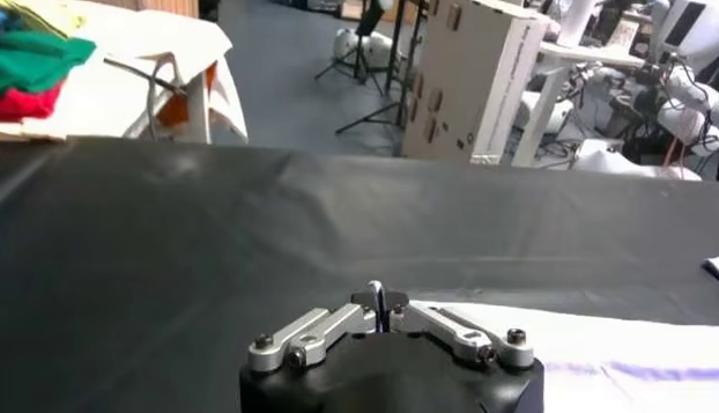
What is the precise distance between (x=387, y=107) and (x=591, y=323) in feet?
7.979

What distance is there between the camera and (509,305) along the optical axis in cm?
26.8

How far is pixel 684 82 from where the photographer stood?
4.400 ft

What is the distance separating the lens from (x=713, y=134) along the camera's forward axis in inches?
64.38

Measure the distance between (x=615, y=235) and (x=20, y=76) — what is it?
0.576 meters

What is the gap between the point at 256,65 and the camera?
3.134 m

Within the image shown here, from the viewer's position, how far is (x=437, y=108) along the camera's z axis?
1498 mm

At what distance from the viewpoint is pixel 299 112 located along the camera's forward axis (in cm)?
248.9

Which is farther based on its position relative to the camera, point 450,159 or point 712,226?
point 450,159

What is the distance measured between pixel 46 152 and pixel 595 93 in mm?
4511

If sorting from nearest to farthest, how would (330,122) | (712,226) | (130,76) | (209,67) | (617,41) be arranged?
(712,226) < (130,76) < (209,67) < (617,41) < (330,122)

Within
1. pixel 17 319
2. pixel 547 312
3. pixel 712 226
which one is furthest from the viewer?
pixel 712 226

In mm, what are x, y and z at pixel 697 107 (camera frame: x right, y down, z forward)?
(1299, -381, 1430)

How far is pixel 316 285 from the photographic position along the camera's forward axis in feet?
0.850

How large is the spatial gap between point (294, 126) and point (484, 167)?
201.2 cm

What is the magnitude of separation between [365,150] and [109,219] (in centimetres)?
193.0

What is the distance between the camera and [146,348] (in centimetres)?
20.7

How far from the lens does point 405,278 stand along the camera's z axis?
0.276 m

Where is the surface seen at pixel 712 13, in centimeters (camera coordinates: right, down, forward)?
(140.4, -76.6, 148.7)

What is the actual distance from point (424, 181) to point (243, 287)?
0.214 meters

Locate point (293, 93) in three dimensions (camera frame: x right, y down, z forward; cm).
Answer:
(-47.9, -81.8, 275.2)

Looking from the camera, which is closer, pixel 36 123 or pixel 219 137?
pixel 36 123

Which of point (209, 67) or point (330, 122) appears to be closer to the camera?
point (209, 67)
